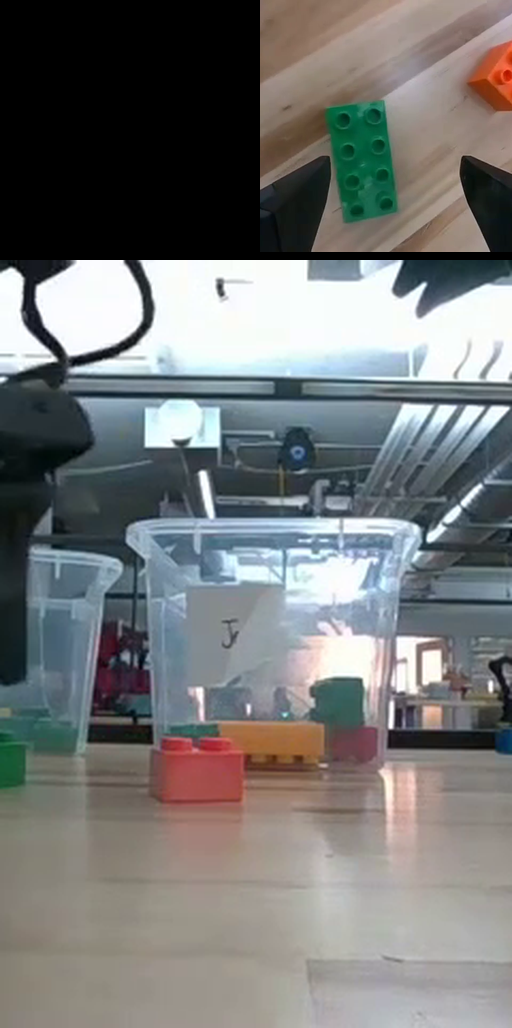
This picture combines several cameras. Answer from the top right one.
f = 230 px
Q1. Quick check: fingertips to the long green block at (362, 162), along the approach axis, how far in millimetres?
A1. 10

Q2. teleop check: sideways distance from claw to the long green block at (362, 162) in millimetres?
A2. left 18

Q3. Looking at this frame, should the TCP go left to align with the small orange block at (508, 73)? Return a boolean.
A3. False

